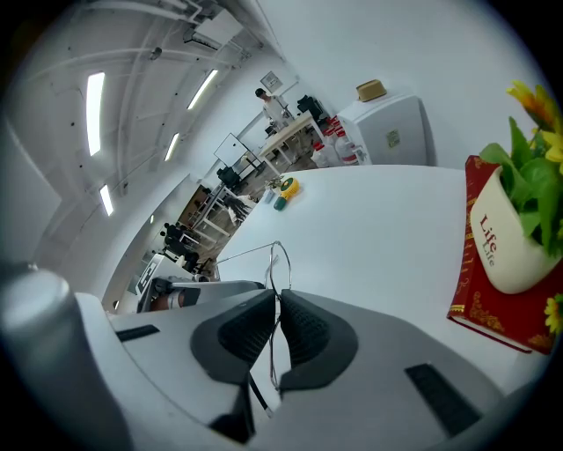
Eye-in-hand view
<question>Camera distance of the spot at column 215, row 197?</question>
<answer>~3095 mm</answer>
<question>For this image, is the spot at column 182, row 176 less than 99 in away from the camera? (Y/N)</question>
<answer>N</answer>
